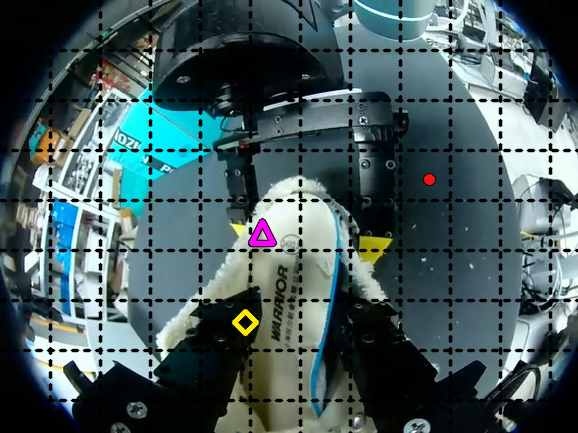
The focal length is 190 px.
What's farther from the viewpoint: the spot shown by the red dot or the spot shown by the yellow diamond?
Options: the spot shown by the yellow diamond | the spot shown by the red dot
the spot shown by the red dot
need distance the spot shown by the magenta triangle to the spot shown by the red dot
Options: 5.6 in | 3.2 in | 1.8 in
5.6 in
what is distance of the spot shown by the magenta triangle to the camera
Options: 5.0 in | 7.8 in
5.0 in
